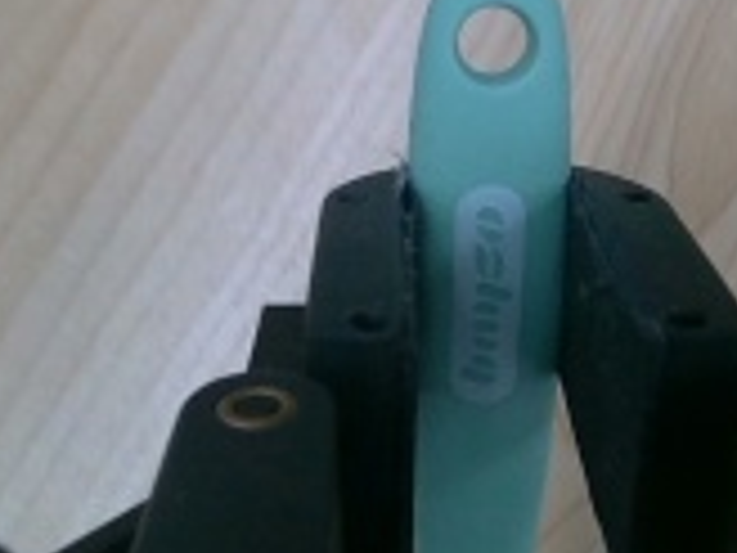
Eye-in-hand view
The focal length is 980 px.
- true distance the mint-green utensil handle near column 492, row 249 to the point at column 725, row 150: 11 cm
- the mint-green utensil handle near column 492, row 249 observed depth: 10 cm
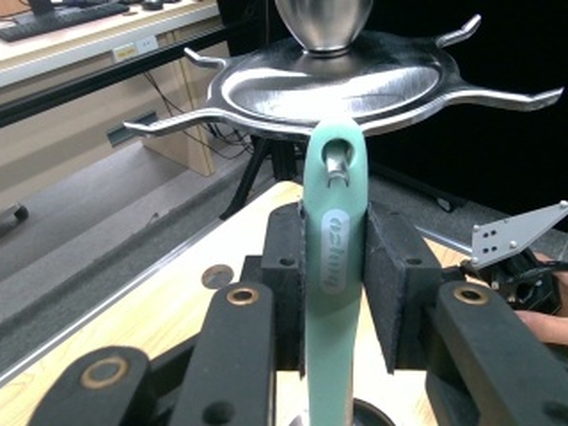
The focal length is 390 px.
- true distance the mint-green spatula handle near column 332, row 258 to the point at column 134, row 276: 152 cm
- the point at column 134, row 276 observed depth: 149 cm
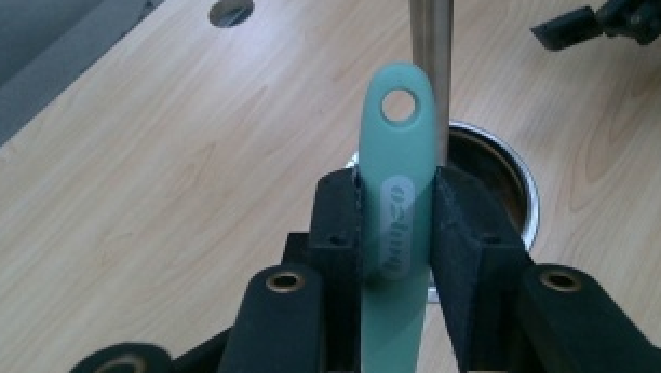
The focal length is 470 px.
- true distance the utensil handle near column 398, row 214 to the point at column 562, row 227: 26 cm
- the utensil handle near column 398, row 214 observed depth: 10 cm
